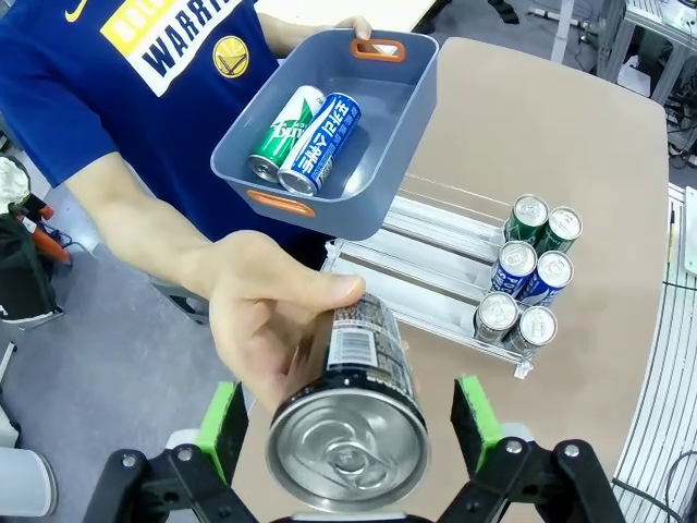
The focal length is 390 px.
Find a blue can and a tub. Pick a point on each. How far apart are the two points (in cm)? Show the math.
Blue can: at (318, 142), depth ~ 43.0 cm
Tub: at (408, 131), depth ~ 40.5 cm
Gap across the image ~ 9.9 cm
Depth gap = 43.0 - 40.5 = 2.5 cm
Straight-line distance = sqrt(gap across the image**2 + depth gap**2) = sqrt(9.9**2 + 2.5**2) = 10.2 cm
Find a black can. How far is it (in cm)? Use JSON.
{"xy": [354, 376], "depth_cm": 11.8}
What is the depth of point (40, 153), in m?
0.34
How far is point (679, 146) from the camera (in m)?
1.48
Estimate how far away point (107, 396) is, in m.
1.56
